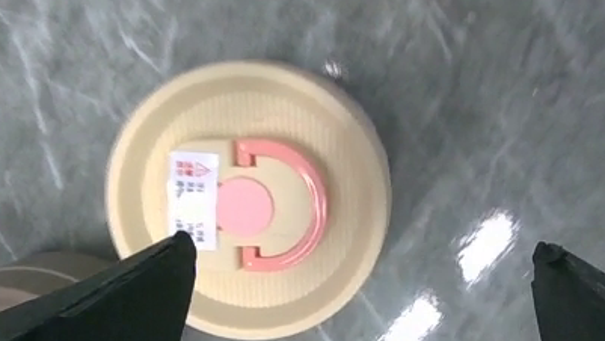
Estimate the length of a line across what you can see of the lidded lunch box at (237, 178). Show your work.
True size ≈ 11.3 cm
Endpoints: (153, 94), (354, 295)
Size in the image = sqrt((354 - 153)^2 + (295 - 94)^2) = 284 px
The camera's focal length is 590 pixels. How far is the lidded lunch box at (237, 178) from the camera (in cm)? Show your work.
Distance = focal length * true size / size in the image = 590 * 11.3 / 284 = 23.5 cm
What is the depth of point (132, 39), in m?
0.29
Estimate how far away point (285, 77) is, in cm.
22.8
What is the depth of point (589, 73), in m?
0.29
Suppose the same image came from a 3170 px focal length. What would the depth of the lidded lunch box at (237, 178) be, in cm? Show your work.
Distance = focal length * true size / size in the image = 3170 * 11.3 / 284 = 126.1 cm
